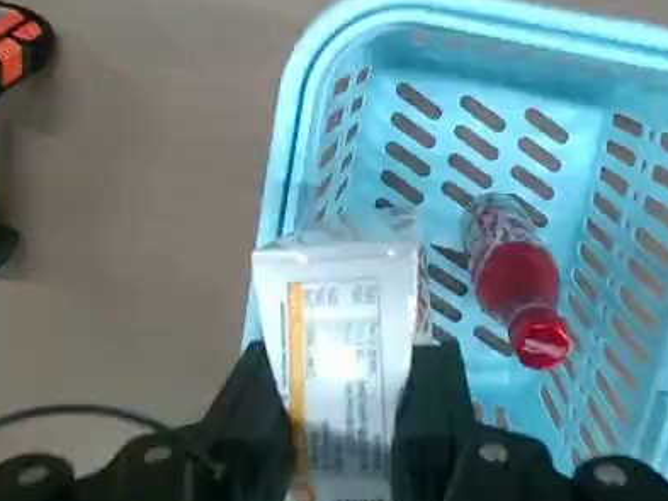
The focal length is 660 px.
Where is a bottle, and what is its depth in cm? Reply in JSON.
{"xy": [512, 265], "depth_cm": 36.8}
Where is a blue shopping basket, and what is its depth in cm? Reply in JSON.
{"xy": [429, 99], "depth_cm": 47.5}
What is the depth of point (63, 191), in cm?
50.0
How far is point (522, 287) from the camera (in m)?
0.354
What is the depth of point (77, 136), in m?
0.490
